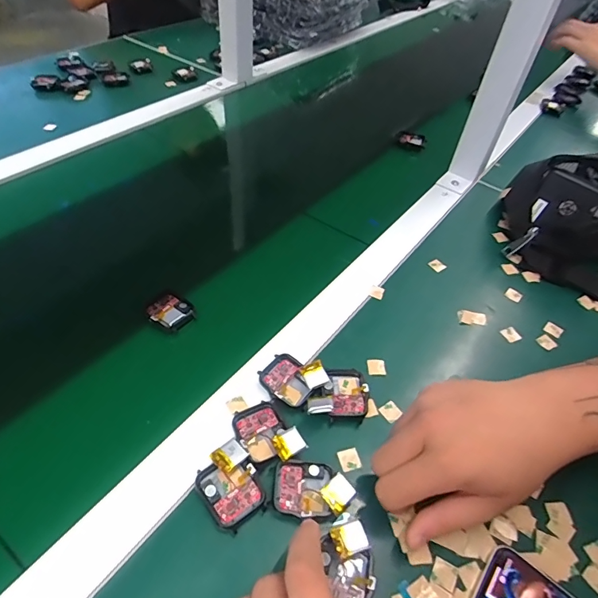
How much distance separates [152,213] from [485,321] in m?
0.817

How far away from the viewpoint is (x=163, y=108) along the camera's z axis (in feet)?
2.219

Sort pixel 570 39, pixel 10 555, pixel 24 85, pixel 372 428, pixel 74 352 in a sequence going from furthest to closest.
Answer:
pixel 74 352 → pixel 570 39 → pixel 24 85 → pixel 372 428 → pixel 10 555

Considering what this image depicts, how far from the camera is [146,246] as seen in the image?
3.363ft

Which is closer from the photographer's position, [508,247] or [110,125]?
[508,247]

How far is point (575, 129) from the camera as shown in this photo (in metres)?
0.811

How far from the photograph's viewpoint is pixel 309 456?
31.3cm

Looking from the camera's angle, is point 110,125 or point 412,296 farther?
point 110,125

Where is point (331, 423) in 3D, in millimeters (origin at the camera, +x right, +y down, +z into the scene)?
(26, 99, 337)

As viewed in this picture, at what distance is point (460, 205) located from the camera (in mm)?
567

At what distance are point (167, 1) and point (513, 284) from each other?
1150mm

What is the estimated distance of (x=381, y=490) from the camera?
27.2cm

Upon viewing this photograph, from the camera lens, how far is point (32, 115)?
2.108 feet

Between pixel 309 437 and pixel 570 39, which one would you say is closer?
pixel 309 437

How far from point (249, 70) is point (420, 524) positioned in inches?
30.16

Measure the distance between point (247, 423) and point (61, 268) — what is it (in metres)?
0.823

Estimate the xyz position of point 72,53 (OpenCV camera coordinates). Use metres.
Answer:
(-0.429, -0.466, 0.803)

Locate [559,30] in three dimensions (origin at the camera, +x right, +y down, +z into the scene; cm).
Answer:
(51.3, -52.8, 83.3)

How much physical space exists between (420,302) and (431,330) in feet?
0.102

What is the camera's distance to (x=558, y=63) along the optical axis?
3.053 ft

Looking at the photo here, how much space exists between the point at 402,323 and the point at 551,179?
24.0 centimetres

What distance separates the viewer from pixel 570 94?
2.806 feet

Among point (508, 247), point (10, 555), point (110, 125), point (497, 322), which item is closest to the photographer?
point (10, 555)
